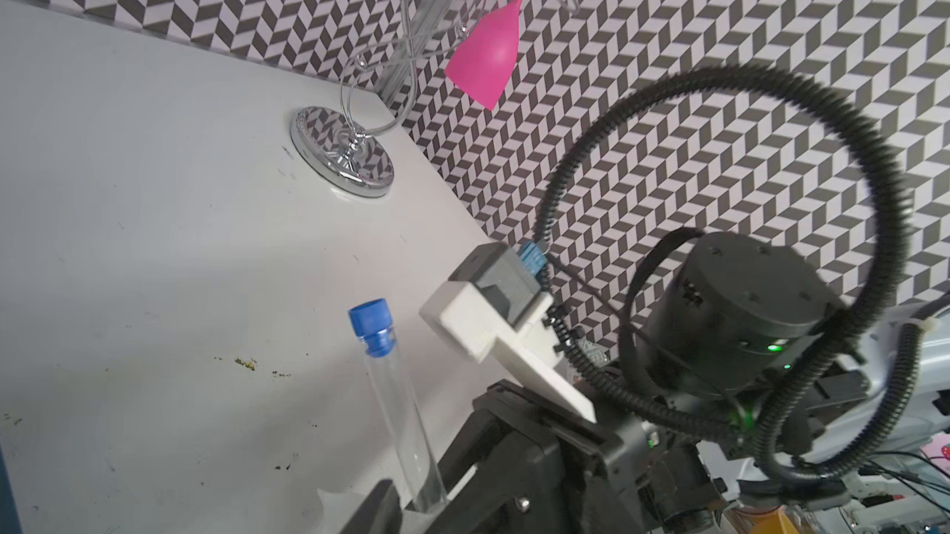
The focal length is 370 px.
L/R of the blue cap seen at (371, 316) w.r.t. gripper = Left.
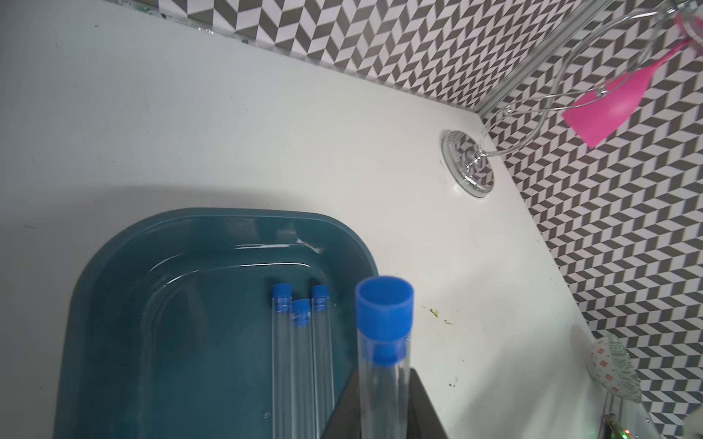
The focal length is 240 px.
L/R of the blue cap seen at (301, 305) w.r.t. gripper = Left.
